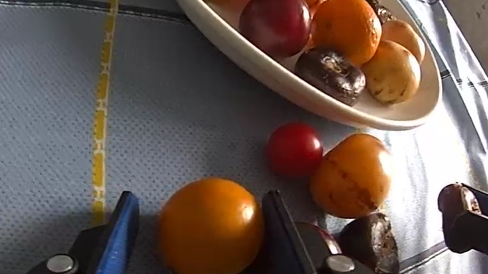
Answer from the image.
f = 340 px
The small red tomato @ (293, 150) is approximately 27 mm in width.
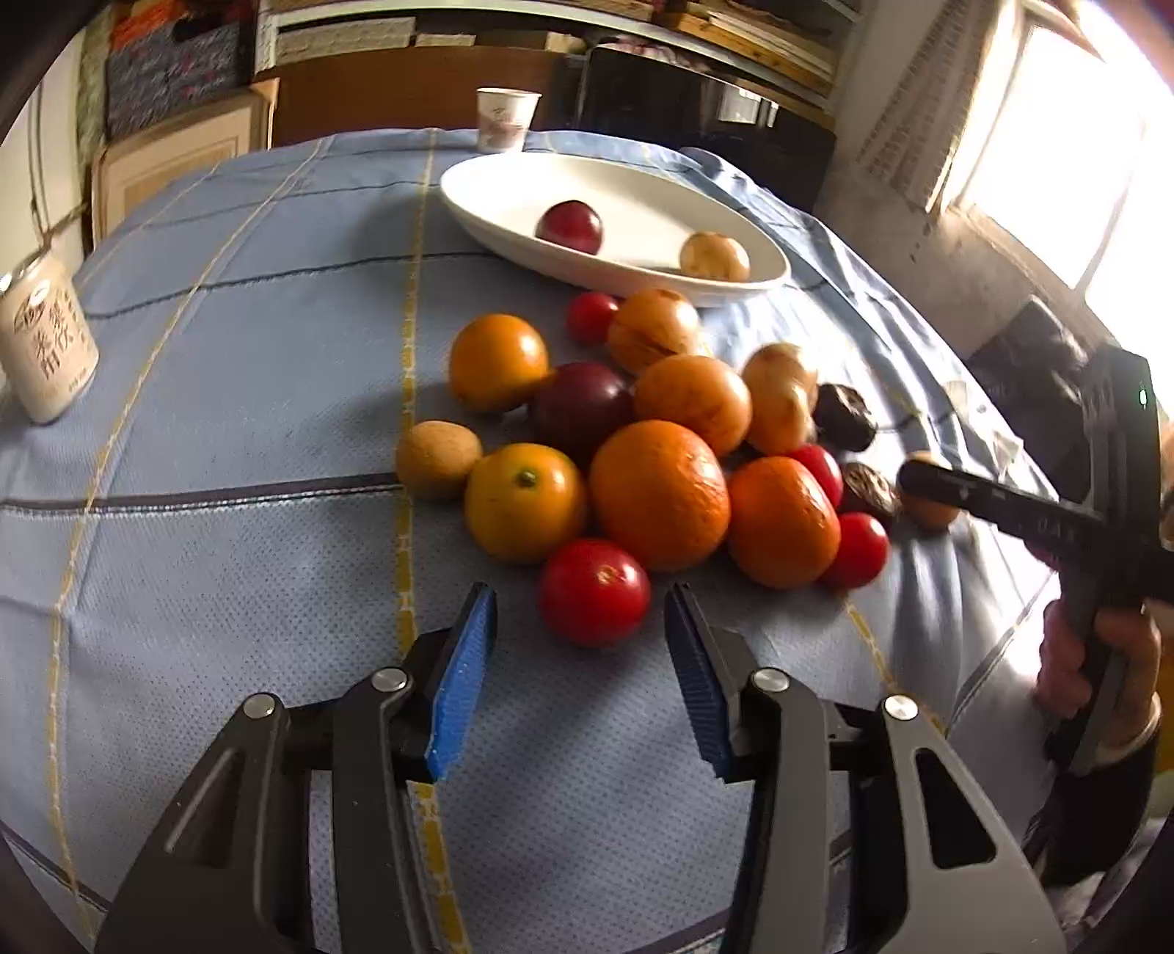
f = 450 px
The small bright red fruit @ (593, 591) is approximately 28 mm in width.
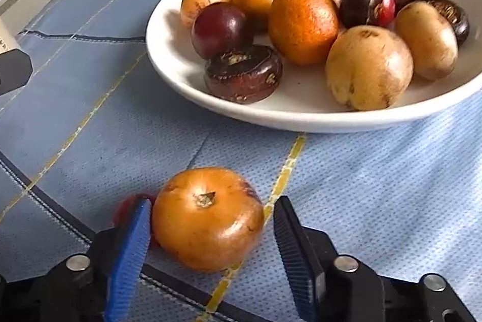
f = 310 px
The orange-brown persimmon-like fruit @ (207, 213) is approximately 42 mm in width.
